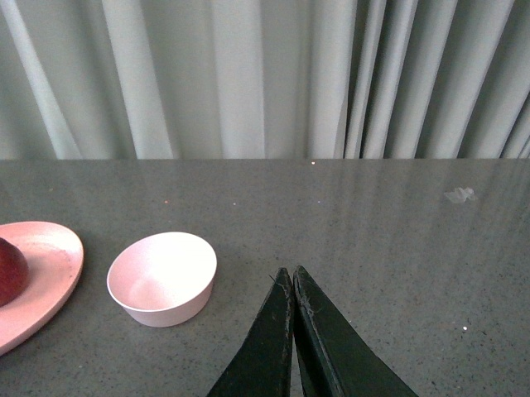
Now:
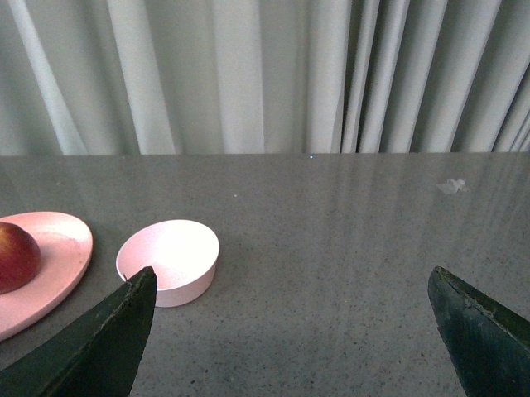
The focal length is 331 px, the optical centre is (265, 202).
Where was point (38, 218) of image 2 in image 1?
[28, 228]
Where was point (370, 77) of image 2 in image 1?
[375, 80]
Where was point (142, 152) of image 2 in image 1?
[139, 157]
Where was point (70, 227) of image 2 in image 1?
[61, 238]
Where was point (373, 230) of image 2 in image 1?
[378, 242]
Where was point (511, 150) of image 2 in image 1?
[520, 156]
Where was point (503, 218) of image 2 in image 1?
[514, 230]
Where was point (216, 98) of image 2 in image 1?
[215, 102]
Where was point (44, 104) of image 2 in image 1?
[37, 107]
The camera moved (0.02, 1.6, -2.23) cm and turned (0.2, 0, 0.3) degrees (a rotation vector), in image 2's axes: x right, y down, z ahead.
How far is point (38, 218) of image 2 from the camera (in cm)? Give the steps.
Same point in image 1: (28, 228)
Lens distortion: small
Without the rotation = (28, 228) rotated by (-0.2, 0, -0.3) degrees = (28, 230)
Shift in y = 230 - 218 = 12 px
Pixels from centre = 230 - 202 = 28 px
Depth = (focal length · move down - pixels from centre · move ahead) / shift = (331 · 1.6 - 28 · (-2.23)) / 12 = (529.6 - (-62.44)) / 12 = 592.04 / 12 = 49.3 cm
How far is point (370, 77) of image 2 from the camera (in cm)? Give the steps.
Same point in image 1: (375, 80)
Lens distortion: small
Without the rotation = (375, 80) rotated by (-0.2, 0, -0.3) degrees = (374, 81)
Shift in x = 374 - 370 = 4 px, too small to triangulate
Depth by eye ≈ 61.5 cm
